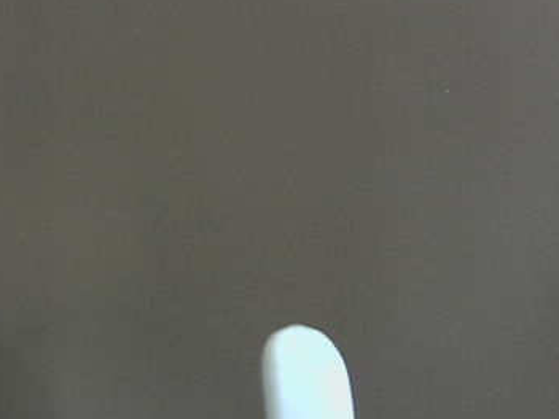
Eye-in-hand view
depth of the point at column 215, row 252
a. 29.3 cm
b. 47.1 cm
a
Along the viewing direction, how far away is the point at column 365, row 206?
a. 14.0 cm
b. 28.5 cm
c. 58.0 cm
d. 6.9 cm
b
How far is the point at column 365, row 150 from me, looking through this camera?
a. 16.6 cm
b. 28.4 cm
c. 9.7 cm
b
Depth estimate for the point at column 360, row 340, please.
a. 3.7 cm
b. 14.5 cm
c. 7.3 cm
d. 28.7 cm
d
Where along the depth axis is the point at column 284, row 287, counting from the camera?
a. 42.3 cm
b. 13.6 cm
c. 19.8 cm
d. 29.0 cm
d
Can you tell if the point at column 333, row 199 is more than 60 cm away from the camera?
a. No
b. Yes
a
